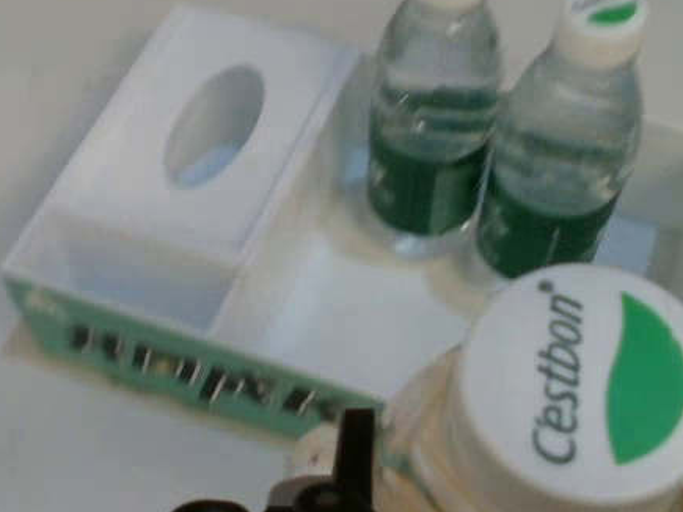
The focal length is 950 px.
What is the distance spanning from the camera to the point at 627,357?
0.129 metres

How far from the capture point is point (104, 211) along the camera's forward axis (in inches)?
17.79

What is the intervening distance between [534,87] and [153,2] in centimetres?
34.7

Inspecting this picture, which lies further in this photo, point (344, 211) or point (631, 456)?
point (344, 211)

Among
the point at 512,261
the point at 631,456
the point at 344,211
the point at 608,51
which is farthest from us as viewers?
the point at 344,211

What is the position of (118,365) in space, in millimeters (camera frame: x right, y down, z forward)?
(-111, 54, 470)

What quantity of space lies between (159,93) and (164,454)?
0.611ft

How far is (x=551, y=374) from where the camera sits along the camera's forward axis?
0.420ft

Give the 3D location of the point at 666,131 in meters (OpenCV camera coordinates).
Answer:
(0.162, -0.062, 0.483)

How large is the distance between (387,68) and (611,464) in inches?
12.63

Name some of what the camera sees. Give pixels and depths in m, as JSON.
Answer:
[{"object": "bottle cap", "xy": [586, 384], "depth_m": 0.127}]

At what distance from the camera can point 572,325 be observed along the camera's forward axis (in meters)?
0.132

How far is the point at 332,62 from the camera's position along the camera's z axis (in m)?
0.509

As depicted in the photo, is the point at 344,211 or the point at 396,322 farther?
the point at 344,211

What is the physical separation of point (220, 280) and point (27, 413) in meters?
0.128

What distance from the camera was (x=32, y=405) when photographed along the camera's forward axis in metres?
0.481

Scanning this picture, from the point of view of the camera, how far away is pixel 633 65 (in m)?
0.379

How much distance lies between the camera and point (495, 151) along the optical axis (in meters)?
0.433
